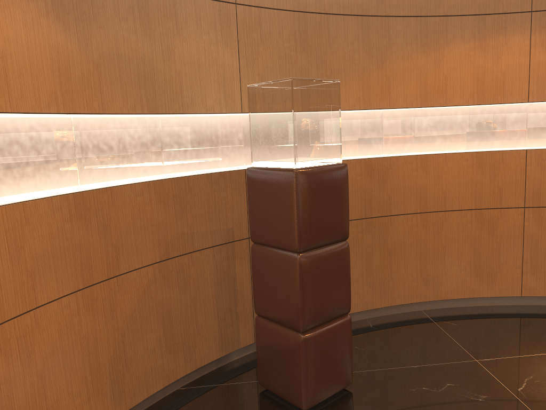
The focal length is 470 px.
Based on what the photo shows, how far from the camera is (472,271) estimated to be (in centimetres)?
434

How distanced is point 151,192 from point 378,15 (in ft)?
7.81

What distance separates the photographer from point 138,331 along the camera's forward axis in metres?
2.88

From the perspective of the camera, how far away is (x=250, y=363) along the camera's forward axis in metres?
3.55

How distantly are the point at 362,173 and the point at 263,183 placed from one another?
4.71ft

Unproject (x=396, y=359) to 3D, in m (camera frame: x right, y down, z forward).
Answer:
(0.92, 1.15, 3.51)

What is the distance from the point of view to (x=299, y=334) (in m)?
2.81

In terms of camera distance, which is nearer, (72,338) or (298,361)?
(72,338)

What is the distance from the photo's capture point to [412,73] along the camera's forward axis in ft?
13.1

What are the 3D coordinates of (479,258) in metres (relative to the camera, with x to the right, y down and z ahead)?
(1.89, 0.48, 4.32)

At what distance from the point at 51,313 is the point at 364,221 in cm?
259

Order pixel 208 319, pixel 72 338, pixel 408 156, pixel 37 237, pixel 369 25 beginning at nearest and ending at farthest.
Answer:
pixel 37 237
pixel 72 338
pixel 208 319
pixel 369 25
pixel 408 156

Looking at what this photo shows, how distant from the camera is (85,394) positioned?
2.56m

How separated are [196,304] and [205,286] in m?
0.14

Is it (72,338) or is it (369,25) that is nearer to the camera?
(72,338)

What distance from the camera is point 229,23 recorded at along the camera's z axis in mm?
3258

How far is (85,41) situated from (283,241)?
1.53 m

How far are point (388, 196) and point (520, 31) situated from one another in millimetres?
1762

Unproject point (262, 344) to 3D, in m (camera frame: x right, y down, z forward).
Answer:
(-0.07, 0.91, 3.07)

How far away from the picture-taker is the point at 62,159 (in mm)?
2388

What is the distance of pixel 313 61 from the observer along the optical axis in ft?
12.1

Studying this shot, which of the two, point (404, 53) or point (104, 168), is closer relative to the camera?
point (104, 168)

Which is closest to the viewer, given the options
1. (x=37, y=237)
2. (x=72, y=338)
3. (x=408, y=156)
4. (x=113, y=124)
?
(x=37, y=237)
